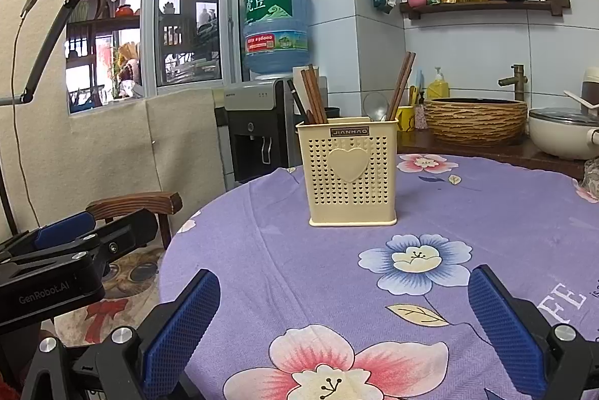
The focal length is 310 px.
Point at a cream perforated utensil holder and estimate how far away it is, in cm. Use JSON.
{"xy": [349, 156], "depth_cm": 43.0}
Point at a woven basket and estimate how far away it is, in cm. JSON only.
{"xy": [475, 121], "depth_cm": 88.9}
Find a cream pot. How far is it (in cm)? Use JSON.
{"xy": [562, 133], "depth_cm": 69.7}
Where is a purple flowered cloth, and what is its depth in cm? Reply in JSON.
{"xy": [346, 357], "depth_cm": 22.4}
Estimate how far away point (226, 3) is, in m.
1.141
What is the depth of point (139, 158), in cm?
94.1
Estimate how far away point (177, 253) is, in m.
0.395
